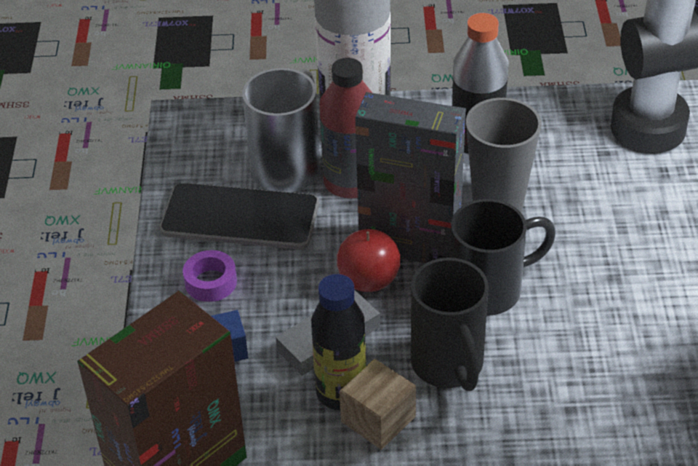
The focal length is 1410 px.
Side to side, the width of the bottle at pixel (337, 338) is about 5 centimeters.
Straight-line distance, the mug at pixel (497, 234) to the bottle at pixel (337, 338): 23 centimeters.
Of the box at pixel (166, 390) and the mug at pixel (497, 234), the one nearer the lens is the box.
